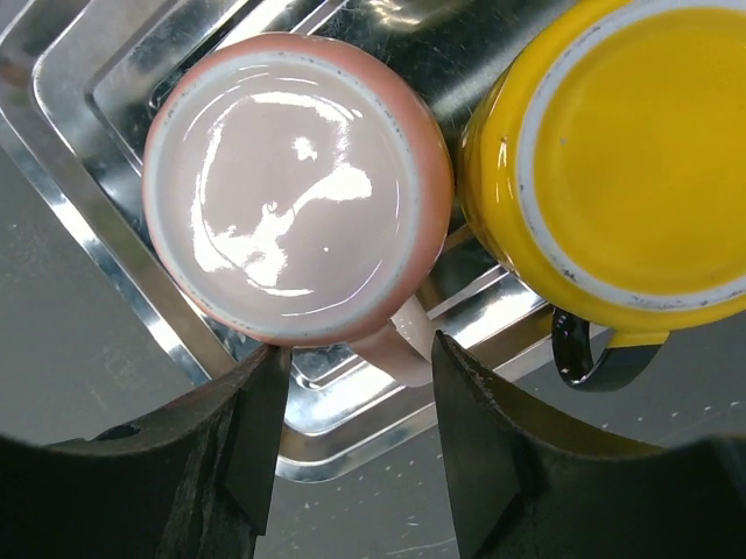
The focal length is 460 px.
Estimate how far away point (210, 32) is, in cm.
19.1
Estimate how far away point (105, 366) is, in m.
0.241
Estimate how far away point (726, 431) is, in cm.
20.2
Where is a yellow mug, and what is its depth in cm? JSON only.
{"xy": [635, 151], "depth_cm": 10.1}
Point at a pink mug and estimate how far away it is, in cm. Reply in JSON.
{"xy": [290, 188], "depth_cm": 11.0}
